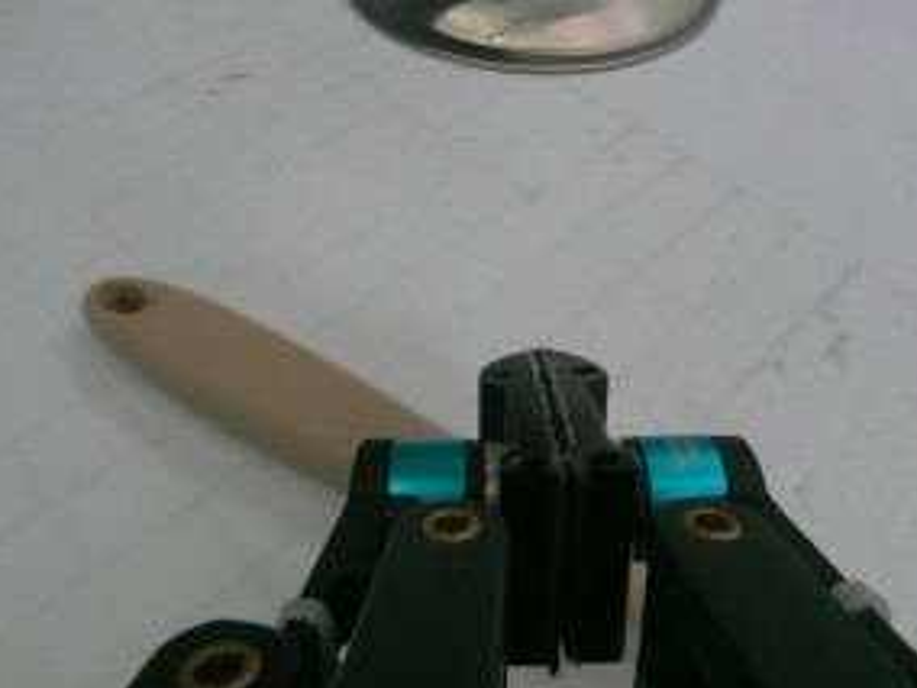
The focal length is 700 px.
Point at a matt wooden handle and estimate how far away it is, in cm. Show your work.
Position in the image: (224, 363)
Opposite edges: (232, 428), (282, 338)
Size in the image = √((282 − 232)² + (428 − 338)²) = 103 px
True size ≈ 2.4 cm
Depth = focal length × true size / size in the image = 700 × 2.4 / 103 = 16.3 cm
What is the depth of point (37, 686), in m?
0.124
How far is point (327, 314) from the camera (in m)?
0.173
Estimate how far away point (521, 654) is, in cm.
7.8
